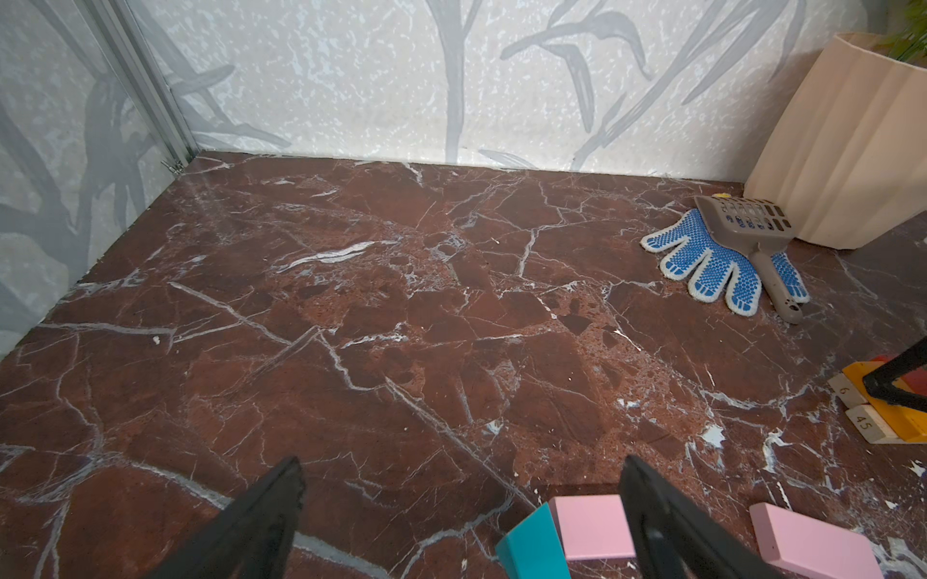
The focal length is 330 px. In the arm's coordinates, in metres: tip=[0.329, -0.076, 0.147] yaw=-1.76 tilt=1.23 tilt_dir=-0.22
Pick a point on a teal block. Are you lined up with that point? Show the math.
Teal block: pixel (529, 551)
Going straight down, the gripper lands at: (440, 551)
Error right in the image ≈ 0.046 m
Error up in the image ≈ -0.003 m
Image right, in the arm's axes = (cos(yaw), sin(yaw)) = (cos(-1.76), sin(-1.76)) = (-0.188, -0.982)
Image up, in the arm's axes = (-sin(yaw), cos(yaw)) = (0.982, -0.188)
Move = error right × image right + error up × image up = 0.046 × (-0.188, -0.982) + (-0.003) × (0.982, -0.188) = (-0.012, -0.045) m
New position = tip + move = (0.329, -0.076) + (-0.012, -0.045) = (0.317, -0.121) m
Distance to move = √((-0.012)² + (-0.045)²) = 0.047 m
Lined up (within 0.02 m)? 0.047 ≥ 0.02, so no
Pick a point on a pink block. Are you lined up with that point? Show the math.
Pink block: pixel (803, 544)
Going straight down, the gripper lands at: (440, 551)
Error right in the image ≈ 0.223 m
Error up in the image ≈ 0.001 m
Image right, in the arm's axes = (cos(yaw), sin(yaw)) = (cos(-1.76), sin(-1.76)) = (-0.188, -0.982)
Image up, in the arm's axes = (-sin(yaw), cos(yaw)) = (0.982, -0.188)
Move = error right × image right + error up × image up = 0.223 × (-0.188, -0.982) + 0.001 × (0.982, -0.188) = (-0.041, -0.219) m
New position = tip + move = (0.329, -0.076) + (-0.041, -0.219) = (0.288, -0.295) m
Distance to move = √((-0.041)² + (-0.219)²) = 0.223 m
Lined up (within 0.02 m)? 0.223 ≥ 0.02, so no
